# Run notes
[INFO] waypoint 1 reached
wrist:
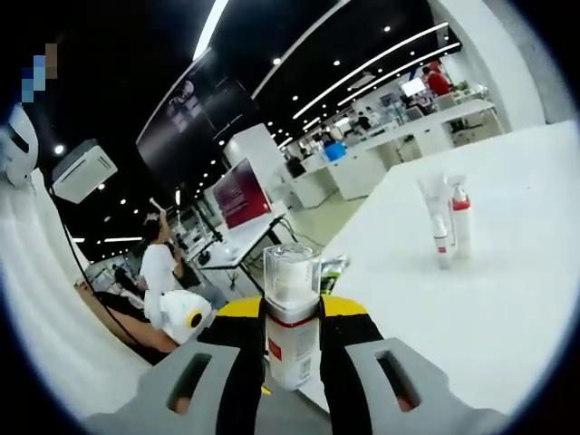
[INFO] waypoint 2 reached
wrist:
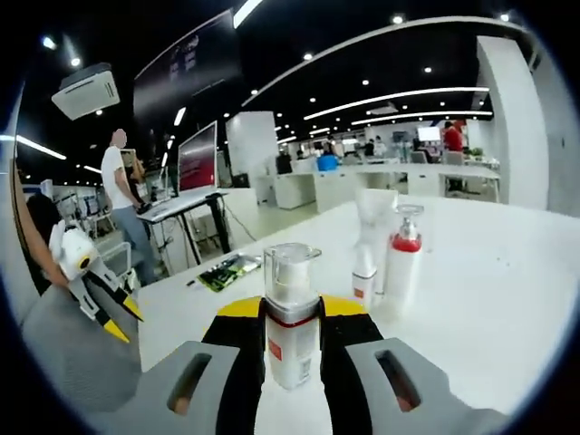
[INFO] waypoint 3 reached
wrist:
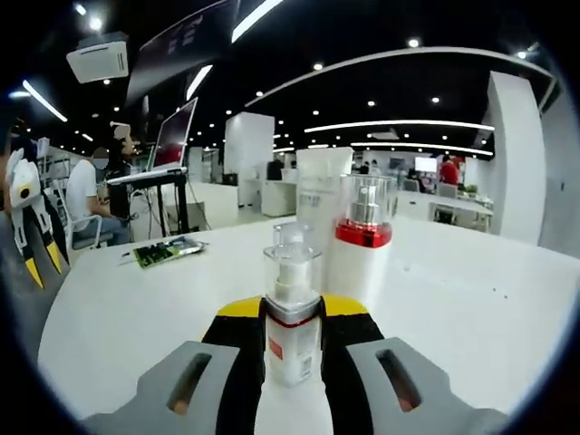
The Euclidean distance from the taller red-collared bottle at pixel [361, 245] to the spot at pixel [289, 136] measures 19 feet.
